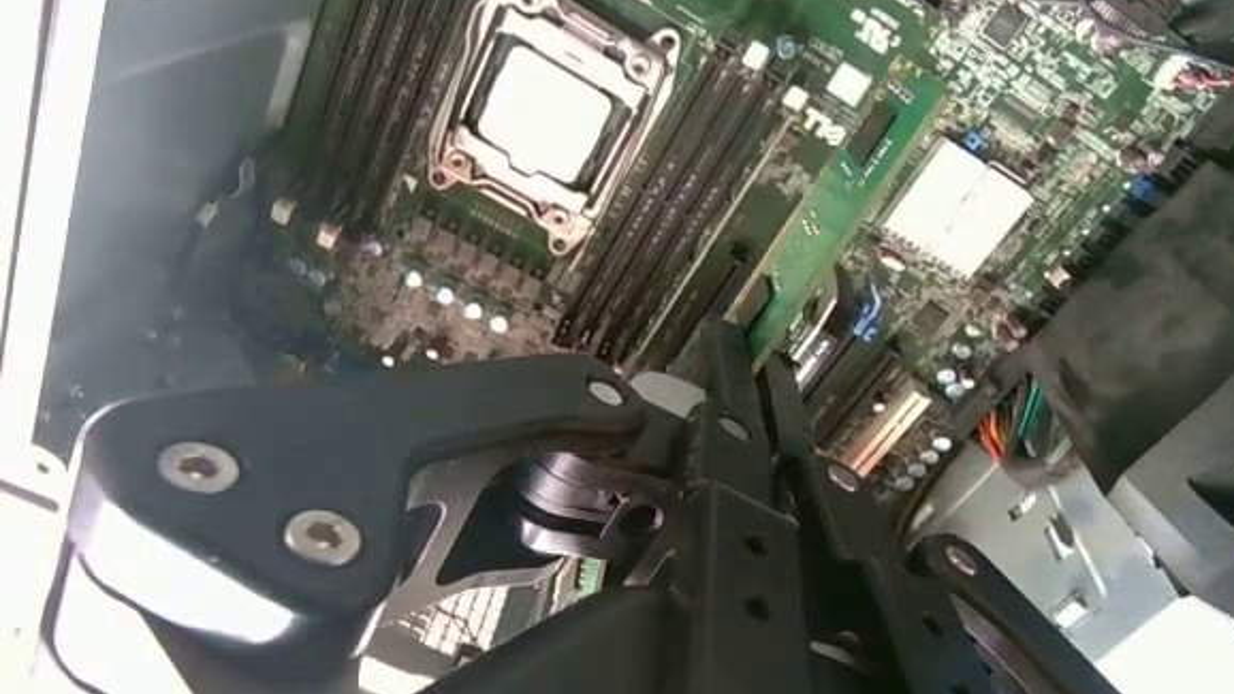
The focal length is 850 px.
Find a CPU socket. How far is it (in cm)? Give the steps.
Position in the image: (558, 97)
Edge pixels: (491, 195), (594, 15)
Span in the image = √((594 − 491)² + (195 − 15)²) = 207 px
True span ≈ 8.1 cm
Depth = focal length × true span ÷ span in the image = 850 × 8.1 ÷ 207 = 33.3 cm
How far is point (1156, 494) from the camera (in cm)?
25.9
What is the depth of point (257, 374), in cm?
37.8
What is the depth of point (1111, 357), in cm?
29.5
